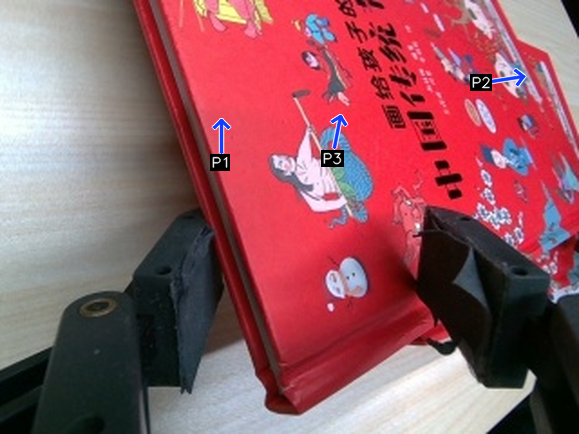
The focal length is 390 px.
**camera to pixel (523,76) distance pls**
23.5 cm.

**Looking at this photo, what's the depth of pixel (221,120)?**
9.0 cm.

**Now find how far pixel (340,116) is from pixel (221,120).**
4.3 cm.

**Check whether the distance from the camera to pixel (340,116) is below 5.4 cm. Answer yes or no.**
No.

